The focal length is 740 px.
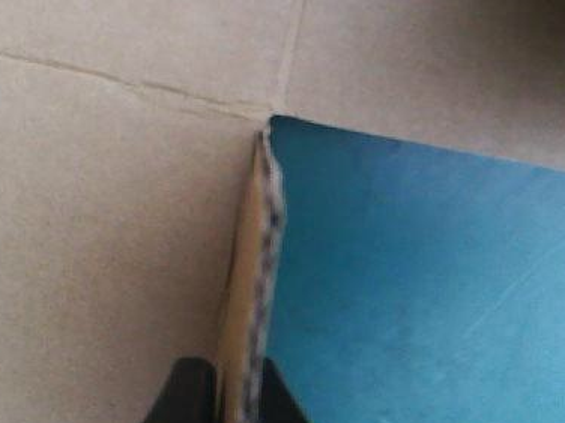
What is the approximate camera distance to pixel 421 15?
14.8 cm

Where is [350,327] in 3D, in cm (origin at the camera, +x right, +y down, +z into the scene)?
(1.5, 2.6, 16.5)

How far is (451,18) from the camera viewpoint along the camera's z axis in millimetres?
148

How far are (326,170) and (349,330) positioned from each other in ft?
0.120

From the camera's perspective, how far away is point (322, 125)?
0.154 metres

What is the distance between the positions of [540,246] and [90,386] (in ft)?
0.333

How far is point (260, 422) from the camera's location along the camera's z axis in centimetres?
9.6

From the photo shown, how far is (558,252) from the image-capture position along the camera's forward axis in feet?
0.531

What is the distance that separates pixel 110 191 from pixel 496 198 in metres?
0.081

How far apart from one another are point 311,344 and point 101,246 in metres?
0.051

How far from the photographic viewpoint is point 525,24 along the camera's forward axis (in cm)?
14.8

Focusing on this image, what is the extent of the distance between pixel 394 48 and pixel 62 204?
0.075 metres

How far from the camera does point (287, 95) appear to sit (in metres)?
0.151

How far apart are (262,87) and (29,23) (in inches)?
1.93

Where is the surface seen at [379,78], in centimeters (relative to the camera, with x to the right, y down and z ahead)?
(1.9, -2.6, 15.0)

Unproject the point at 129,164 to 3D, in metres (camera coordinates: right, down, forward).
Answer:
(-0.032, -0.010, 0.153)

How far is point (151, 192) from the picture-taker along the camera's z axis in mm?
154

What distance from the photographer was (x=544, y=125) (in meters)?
0.153
